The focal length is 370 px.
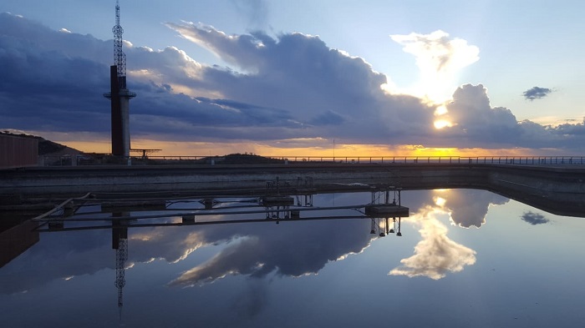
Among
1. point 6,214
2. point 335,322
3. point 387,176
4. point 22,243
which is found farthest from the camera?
point 387,176

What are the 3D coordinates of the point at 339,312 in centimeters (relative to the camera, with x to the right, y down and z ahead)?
(154, 484, 1203)

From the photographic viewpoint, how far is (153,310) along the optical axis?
12055 mm

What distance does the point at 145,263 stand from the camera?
57.6 ft

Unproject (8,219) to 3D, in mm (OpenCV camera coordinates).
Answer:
(-22031, 4283, 28734)

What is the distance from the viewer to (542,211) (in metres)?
34.9

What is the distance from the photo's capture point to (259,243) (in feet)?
70.9

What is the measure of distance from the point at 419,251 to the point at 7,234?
2527 centimetres

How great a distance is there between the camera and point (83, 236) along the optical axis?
76.2 ft

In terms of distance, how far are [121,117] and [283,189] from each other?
1592 inches

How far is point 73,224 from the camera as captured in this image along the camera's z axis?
26.8 m

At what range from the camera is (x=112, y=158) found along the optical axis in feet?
210

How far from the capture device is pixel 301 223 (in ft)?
91.4

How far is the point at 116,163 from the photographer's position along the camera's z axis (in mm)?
63594

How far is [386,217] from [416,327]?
768 inches

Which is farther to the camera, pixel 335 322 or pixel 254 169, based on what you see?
pixel 254 169

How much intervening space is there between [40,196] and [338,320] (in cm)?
4114

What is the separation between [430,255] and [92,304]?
15308 mm

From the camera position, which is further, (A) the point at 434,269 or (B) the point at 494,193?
(B) the point at 494,193

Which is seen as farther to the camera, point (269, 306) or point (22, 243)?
point (22, 243)

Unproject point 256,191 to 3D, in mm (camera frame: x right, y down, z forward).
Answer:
(-4307, 3344, 44875)

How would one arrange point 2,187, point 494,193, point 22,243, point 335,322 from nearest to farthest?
point 335,322 < point 22,243 < point 2,187 < point 494,193

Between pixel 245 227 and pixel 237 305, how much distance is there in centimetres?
1377
